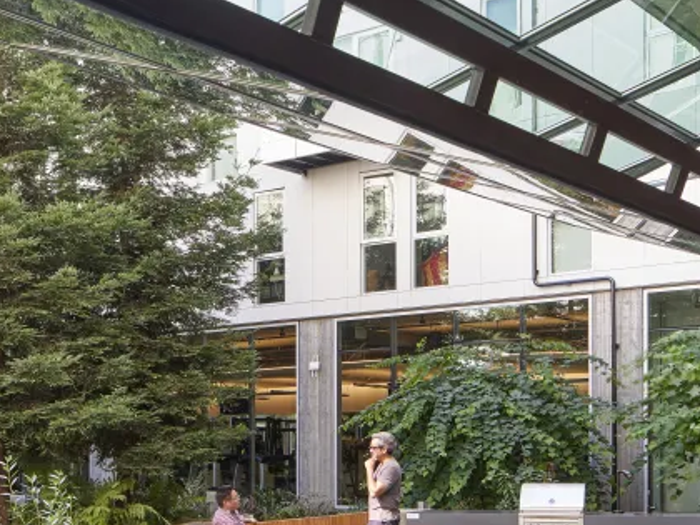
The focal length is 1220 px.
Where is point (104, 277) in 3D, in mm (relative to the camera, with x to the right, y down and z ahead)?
(-3381, 204, 16519)

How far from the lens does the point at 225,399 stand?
59.2 feet

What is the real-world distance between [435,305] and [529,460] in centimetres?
491

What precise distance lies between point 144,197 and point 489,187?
479 inches

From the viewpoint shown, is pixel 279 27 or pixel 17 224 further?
pixel 17 224

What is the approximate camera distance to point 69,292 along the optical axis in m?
16.1

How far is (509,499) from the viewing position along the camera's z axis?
1585cm

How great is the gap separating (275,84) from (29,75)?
13.9m

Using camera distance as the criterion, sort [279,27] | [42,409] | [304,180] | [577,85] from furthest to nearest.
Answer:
1. [304,180]
2. [42,409]
3. [577,85]
4. [279,27]

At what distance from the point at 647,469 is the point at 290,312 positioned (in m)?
7.44

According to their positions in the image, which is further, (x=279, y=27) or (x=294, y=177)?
(x=294, y=177)

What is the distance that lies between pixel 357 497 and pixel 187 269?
18.7ft

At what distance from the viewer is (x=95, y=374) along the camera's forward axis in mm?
16294

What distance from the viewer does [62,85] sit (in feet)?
55.6

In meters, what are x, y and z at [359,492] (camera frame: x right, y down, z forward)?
(0.15, 4.02, 21.13)

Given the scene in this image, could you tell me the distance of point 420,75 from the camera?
4477 mm

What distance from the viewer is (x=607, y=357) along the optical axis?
719 inches

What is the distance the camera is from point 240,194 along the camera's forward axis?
60.0 ft

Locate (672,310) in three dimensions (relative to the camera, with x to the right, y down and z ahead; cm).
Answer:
(458, 72, 1796)

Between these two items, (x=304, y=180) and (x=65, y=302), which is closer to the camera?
(x=65, y=302)

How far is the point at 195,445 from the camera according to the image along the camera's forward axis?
17.1m

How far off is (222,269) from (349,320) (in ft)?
13.3

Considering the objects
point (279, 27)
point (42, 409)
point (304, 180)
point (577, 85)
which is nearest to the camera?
point (279, 27)
